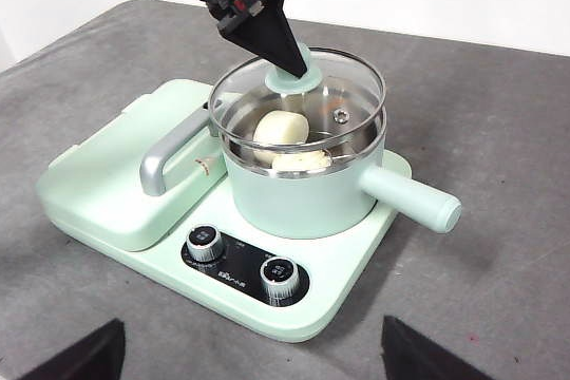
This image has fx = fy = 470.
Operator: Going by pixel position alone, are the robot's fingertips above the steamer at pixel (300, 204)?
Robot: no
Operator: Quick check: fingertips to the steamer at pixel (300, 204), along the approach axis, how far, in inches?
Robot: 11.6 inches
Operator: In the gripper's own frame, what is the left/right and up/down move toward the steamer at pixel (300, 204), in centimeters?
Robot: right: 4.3 centimeters, down: 6.9 centimeters
